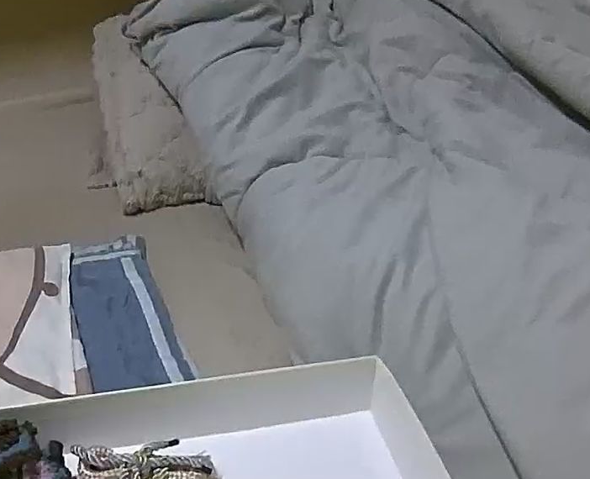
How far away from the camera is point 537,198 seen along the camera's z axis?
0.47 m

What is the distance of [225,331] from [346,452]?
0.636ft

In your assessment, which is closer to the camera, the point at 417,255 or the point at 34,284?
the point at 417,255

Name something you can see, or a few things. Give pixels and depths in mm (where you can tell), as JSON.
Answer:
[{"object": "shallow white cardboard tray", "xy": [408, 425], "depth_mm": 401}, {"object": "coiled beige braided cord", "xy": [146, 476]}]

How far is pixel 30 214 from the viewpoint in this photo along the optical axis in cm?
77.4

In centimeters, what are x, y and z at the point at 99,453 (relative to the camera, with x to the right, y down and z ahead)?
(-12.0, 13.2, 35.9)

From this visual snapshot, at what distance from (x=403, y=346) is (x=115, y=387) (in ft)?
0.74

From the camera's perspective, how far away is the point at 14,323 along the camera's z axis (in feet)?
1.72

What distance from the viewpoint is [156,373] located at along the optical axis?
49.4 centimetres

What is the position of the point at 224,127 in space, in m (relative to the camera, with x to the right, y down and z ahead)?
(-0.076, -0.127, 0.693)

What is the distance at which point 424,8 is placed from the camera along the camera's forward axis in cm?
76.8

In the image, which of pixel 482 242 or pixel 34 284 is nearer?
pixel 482 242

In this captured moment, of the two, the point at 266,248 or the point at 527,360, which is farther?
the point at 266,248

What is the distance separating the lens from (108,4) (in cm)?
126.9

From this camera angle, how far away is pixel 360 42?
743mm

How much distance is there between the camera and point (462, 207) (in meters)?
0.49

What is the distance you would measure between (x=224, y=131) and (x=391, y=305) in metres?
0.32

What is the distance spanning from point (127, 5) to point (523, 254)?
3.733ft
